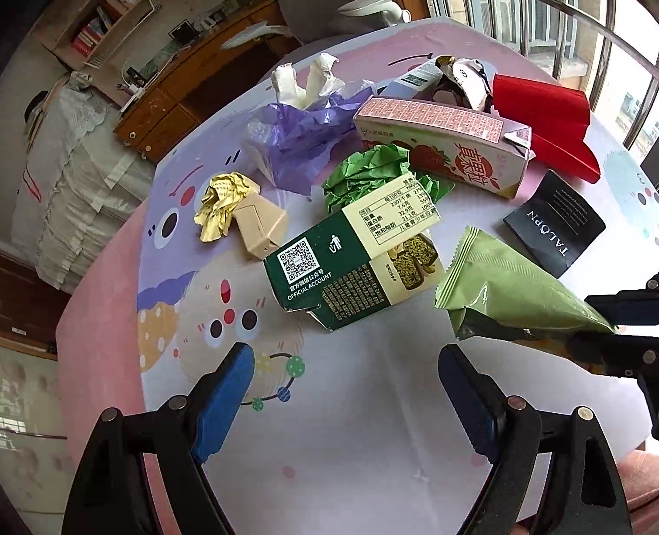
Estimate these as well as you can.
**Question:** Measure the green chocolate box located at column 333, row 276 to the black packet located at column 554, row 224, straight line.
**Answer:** 16.9 centimetres

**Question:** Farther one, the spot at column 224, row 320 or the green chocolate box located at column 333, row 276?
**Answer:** the spot at column 224, row 320

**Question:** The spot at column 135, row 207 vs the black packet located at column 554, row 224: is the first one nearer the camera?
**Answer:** no

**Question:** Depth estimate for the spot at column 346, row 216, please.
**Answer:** 12.8 centimetres

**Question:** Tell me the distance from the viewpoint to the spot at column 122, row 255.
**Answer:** 69.6 centimetres

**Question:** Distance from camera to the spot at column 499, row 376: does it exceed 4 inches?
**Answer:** yes

